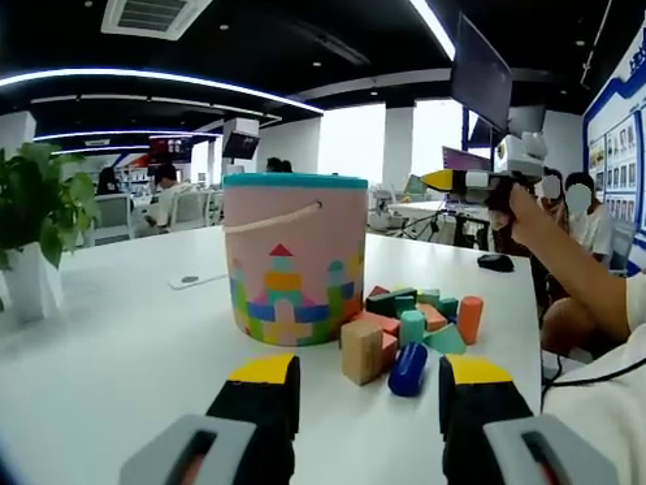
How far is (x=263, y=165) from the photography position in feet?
22.15

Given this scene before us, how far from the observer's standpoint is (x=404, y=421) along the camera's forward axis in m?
0.20

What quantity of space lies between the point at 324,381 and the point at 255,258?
0.502 feet

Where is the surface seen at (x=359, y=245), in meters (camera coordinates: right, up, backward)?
(0.045, -0.003, -0.333)

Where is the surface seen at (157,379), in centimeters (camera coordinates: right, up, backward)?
(-18.7, -14.6, -23.3)

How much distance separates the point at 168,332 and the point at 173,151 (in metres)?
3.34

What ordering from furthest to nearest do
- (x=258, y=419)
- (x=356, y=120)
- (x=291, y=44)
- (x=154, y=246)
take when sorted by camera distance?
(x=356, y=120) > (x=291, y=44) > (x=154, y=246) > (x=258, y=419)

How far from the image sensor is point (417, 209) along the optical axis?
88.01 inches

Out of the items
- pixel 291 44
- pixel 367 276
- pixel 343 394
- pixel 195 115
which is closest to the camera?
pixel 343 394

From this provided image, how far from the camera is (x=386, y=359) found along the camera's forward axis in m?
0.27

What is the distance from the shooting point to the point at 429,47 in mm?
2824

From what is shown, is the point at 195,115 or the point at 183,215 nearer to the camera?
the point at 183,215

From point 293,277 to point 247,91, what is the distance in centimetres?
470.6

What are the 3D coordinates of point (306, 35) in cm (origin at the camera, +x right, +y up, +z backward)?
(-32.5, 263.7, -278.7)

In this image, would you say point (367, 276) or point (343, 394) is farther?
point (367, 276)

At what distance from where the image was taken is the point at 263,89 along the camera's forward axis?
435.8 cm

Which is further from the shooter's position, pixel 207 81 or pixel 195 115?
pixel 195 115

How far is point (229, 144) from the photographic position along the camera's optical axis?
10.514 ft

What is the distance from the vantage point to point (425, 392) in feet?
0.75

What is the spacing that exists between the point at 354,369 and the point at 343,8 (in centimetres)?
329.8

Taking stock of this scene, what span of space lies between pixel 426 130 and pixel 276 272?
4.94 meters

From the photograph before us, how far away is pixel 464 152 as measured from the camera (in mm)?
983

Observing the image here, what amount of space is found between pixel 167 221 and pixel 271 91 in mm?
3504
